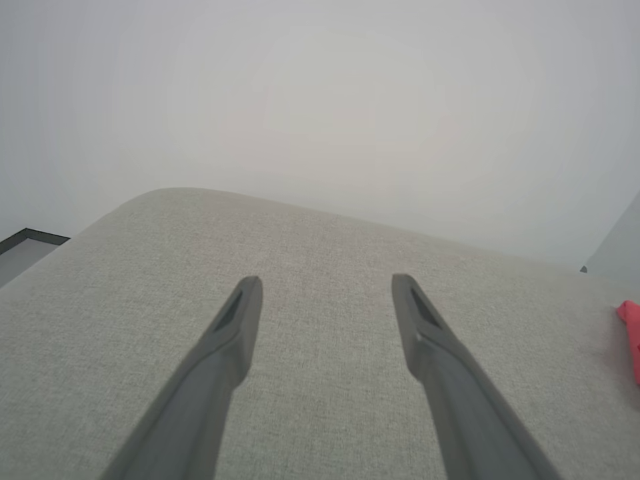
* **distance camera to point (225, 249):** 33.6 cm
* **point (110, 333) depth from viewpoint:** 24.8 cm
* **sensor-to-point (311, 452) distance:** 19.7 cm
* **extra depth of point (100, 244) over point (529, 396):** 10.0 cm
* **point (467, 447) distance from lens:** 5.7 cm
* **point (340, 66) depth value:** 57.4 cm
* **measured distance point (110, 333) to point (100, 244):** 12.8 cm
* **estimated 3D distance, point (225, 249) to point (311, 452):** 20.3 cm
